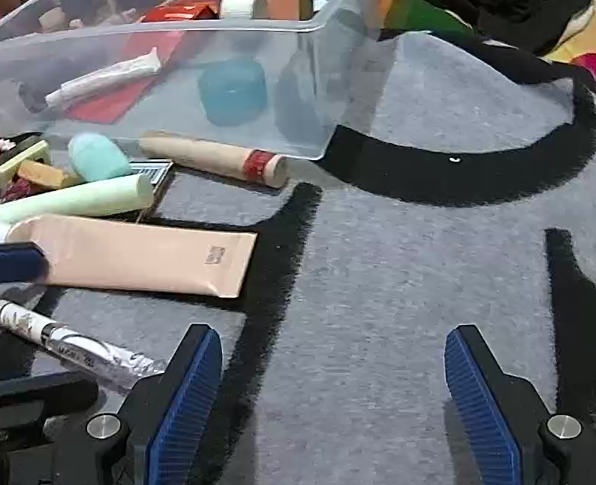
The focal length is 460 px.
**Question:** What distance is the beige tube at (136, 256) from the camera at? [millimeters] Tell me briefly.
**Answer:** Roughly 179mm.

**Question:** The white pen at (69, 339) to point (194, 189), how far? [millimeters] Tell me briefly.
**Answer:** Around 95mm.

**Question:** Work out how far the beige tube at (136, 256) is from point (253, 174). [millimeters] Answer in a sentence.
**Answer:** My estimate is 63mm.

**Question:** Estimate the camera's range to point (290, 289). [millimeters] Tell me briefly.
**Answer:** Close to 176mm.

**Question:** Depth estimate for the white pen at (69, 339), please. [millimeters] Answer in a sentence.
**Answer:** I'd estimate 153mm.

